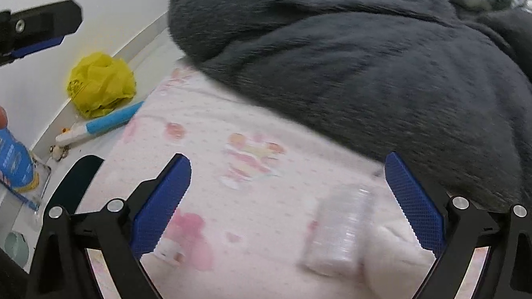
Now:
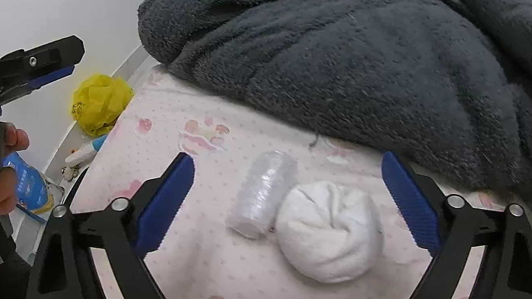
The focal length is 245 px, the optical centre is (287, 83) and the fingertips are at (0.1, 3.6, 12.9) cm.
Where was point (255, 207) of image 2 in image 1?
[345, 249]
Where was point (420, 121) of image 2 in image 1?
[487, 161]
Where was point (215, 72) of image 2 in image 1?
[271, 82]
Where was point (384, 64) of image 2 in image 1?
[460, 103]
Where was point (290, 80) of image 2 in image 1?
[367, 106]
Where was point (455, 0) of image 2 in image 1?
[506, 43]
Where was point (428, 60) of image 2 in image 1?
[494, 103]
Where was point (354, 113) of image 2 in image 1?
[429, 148]
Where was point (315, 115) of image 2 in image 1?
[387, 145]
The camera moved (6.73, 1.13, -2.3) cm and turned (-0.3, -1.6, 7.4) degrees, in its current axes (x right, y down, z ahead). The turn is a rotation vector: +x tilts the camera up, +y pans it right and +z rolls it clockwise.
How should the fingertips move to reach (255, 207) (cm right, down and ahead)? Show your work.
In image 1: (345, 249)
Lens distortion: too large to triangulate
Depth by eye ≈ 13.3 cm
Right of the camera ≈ -2.0 cm
Down from the camera ≈ 7.4 cm
Offset = (right, down, depth) − fingertips = (-2.0, 7.4, 13.3) − (0.1, 3.6, 12.9) = (-2.1, 3.8, 0.4) cm
Would the fingertips close on that exact spot? no
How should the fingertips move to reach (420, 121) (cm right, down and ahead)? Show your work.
In image 1: (487, 161)
Lens distortion: too large to triangulate
Depth by eye ≈ 15.0 cm
Right of the camera ≈ 9.2 cm
Down from the camera ≈ 2.7 cm
Offset = (right, down, depth) − fingertips = (9.2, 2.7, 15.0) − (0.1, 3.6, 12.9) = (9.1, -0.9, 2.1) cm
Would the fingertips close on that exact spot? no
